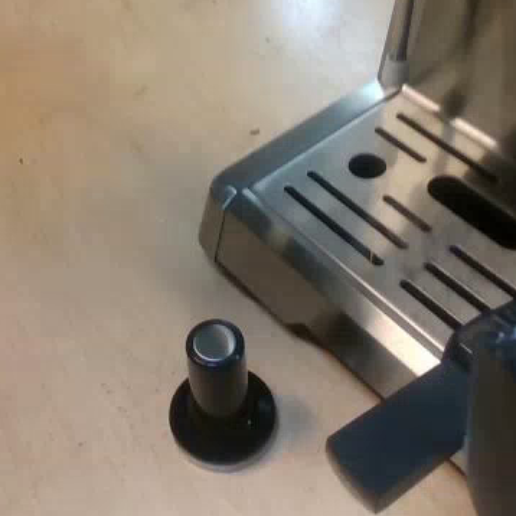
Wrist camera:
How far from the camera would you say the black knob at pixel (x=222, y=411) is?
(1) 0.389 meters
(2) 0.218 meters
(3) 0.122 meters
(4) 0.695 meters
(1) 0.389 meters
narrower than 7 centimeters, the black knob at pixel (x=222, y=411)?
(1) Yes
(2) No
(1) Yes
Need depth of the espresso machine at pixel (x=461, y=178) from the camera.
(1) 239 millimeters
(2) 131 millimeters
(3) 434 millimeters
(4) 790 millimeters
(3) 434 millimeters
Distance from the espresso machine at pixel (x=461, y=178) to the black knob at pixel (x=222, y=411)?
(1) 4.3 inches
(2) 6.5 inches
(2) 6.5 inches
